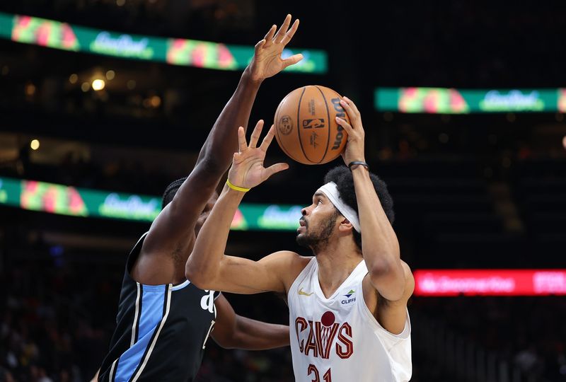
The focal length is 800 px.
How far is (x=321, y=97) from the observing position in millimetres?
4176

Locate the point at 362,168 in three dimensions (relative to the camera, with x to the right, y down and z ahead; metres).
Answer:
(0.38, -0.11, 3.78)

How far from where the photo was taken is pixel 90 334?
13984mm

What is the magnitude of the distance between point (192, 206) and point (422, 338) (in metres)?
17.3

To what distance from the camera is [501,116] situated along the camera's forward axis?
102 ft

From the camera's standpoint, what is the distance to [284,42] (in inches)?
166

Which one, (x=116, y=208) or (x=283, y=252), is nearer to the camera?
(x=283, y=252)

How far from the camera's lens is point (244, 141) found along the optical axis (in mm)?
3926

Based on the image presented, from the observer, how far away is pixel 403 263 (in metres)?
3.70

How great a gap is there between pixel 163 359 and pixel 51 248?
68.1 ft

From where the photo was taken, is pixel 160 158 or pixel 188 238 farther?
pixel 160 158

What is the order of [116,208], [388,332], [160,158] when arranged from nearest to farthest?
[388,332] < [116,208] < [160,158]

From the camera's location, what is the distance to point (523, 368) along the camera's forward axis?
18062 millimetres

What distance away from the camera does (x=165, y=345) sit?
411 cm

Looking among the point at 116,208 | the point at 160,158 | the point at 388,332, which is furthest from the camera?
the point at 160,158

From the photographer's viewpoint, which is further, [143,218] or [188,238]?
[143,218]

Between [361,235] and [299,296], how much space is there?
2.12ft

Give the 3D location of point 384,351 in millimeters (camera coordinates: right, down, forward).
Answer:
(478, 758, 3768)

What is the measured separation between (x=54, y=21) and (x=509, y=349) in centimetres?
1587

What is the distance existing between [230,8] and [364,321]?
2759 centimetres

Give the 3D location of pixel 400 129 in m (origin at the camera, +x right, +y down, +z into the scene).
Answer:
(5.05, -2.63, 34.31)

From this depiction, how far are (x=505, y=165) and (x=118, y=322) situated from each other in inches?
1101

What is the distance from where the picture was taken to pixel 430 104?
96.5ft
